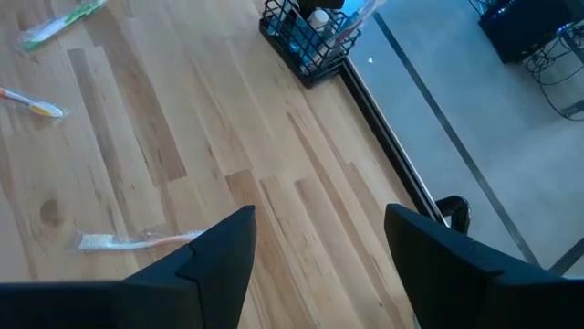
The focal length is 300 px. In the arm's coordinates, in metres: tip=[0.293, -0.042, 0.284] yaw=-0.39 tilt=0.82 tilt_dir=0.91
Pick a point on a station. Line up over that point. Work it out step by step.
Station: at (310, 37)
Going straight down, the gripper lands at: (241, 273)
Gap right in the picture ≈ 0.074 m
Gap up in the picture ≈ 0.353 m
Picture right, in the arm's axes = (cos(yaw), sin(yaw)) = (cos(-0.39), sin(-0.39)) = (0.925, -0.380)
Picture up, in the arm's axes = (-sin(yaw), cos(yaw)) = (0.380, 0.925)
Move = gap right * picture right + gap up * picture up = 0.074 * (0.925, -0.380) + 0.353 * (0.380, 0.925) = (0.203, 0.298) m
Goal = tip + move = (0.293, -0.042) + (0.203, 0.298) = (0.496, 0.256) m
Length of the move = sqrt(0.203^2 + 0.298^2) = 0.361 m
Already lined up (within 0.02 m)? 0.361 >= 0.02, so no
